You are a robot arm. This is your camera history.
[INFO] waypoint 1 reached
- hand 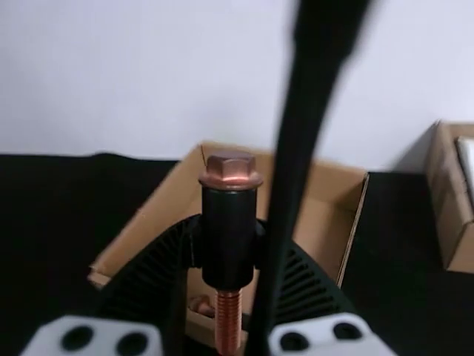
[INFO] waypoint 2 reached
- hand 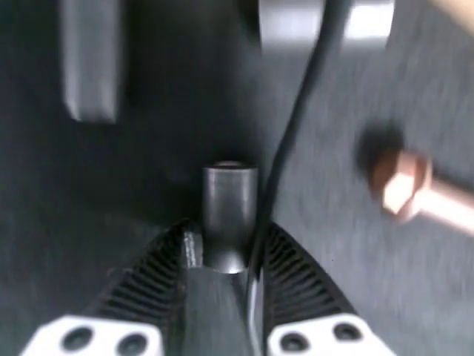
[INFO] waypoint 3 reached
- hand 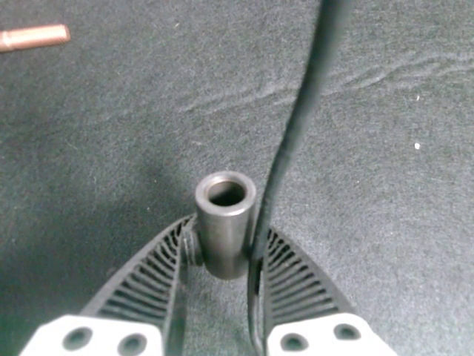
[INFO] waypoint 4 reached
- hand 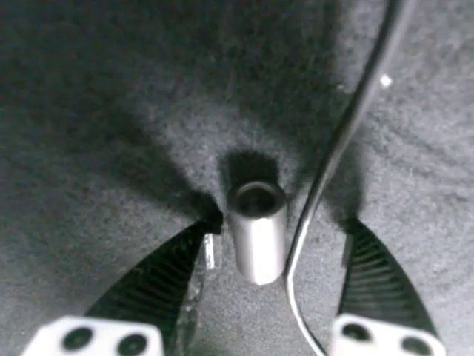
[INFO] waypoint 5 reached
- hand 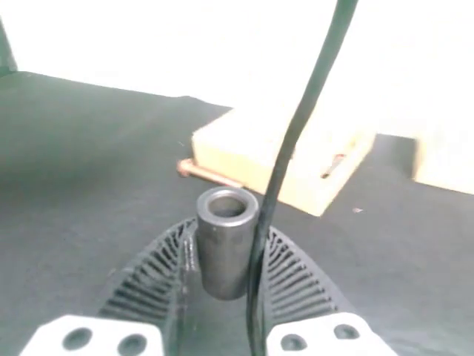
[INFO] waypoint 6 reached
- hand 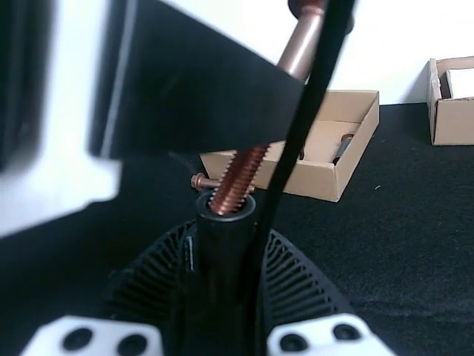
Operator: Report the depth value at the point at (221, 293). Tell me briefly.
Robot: Roughly 108mm from the viewpoint.
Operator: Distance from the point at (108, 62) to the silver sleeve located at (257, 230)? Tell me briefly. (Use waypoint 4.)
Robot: approx 68mm
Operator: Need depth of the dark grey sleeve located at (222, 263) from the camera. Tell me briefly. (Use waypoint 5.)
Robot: Around 111mm.
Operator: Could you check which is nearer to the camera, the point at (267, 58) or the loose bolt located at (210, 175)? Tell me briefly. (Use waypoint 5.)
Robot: The loose bolt located at (210, 175) is closer to the camera.
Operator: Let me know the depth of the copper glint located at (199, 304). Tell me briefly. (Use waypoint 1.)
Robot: It's roughly 245mm from the lens.
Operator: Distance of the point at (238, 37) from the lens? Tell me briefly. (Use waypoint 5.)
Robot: Maybe 466mm.
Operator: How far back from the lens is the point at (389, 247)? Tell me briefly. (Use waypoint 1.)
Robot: The depth is 265mm.
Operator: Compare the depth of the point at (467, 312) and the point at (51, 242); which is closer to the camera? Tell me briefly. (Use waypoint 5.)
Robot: I'd say the point at (467, 312).
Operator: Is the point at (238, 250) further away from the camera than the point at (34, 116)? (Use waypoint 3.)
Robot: no
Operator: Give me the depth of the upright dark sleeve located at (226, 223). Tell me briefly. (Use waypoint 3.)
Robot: Approximately 101mm.
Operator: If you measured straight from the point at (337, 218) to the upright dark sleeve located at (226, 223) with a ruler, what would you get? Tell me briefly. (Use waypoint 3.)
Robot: It comes to 94mm.
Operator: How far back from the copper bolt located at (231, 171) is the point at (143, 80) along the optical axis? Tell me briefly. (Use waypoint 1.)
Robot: Approximately 217mm.
